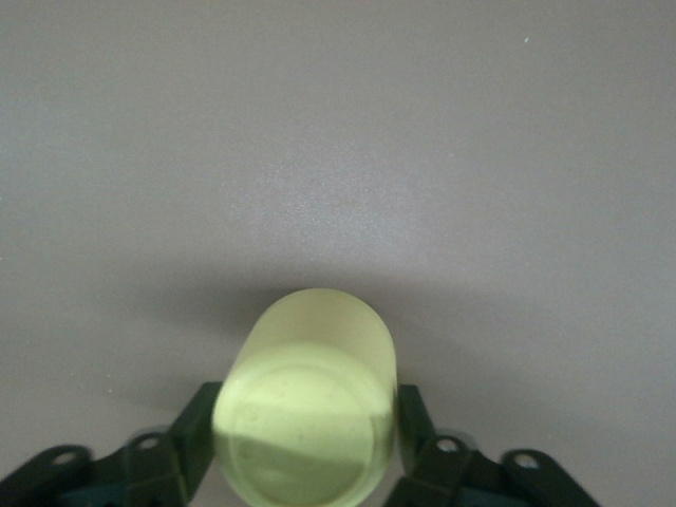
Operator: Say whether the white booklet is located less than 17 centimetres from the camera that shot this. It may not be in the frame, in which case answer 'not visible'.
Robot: not visible
